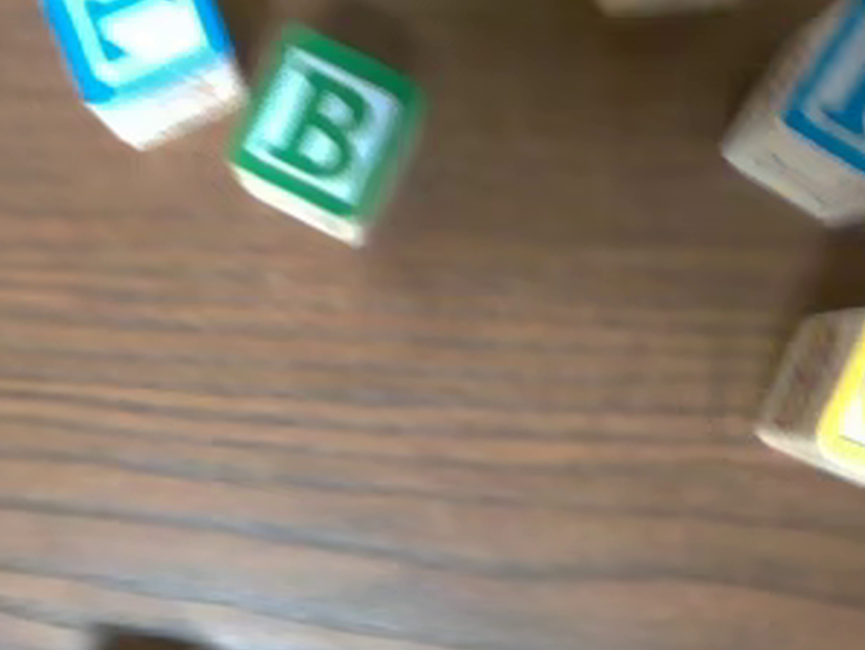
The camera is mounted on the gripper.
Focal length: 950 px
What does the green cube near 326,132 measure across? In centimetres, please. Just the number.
3.2
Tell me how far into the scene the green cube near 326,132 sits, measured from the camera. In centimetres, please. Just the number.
18.5
